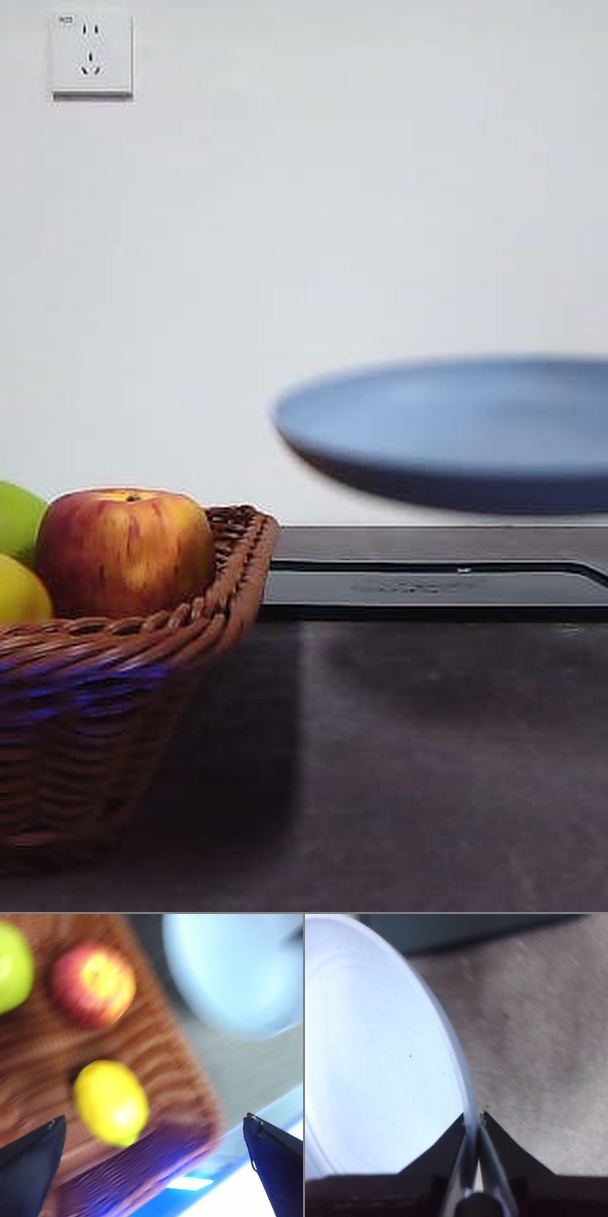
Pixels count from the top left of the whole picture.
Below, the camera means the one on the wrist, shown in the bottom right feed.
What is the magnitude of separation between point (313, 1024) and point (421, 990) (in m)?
0.127

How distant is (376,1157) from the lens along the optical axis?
195 millimetres

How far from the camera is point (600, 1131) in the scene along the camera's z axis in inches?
7.78

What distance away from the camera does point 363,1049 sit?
18.3 cm

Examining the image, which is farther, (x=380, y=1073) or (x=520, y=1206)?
(x=380, y=1073)

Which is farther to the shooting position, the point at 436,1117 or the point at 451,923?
the point at 451,923

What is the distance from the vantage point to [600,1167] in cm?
19.7

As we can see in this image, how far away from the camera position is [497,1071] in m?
0.244

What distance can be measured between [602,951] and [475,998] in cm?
10.7

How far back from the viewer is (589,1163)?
0.201 m

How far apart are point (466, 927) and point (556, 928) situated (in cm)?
8.1

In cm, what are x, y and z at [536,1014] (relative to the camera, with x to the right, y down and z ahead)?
(6.4, -4.1, 22.5)

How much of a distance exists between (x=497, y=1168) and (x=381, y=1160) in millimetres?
127

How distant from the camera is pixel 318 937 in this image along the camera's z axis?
163 mm

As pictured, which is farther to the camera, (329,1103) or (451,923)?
(451,923)

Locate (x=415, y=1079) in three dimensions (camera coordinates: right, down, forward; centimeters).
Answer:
(-2.3, 0.8, 16.2)

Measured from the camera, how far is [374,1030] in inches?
6.80
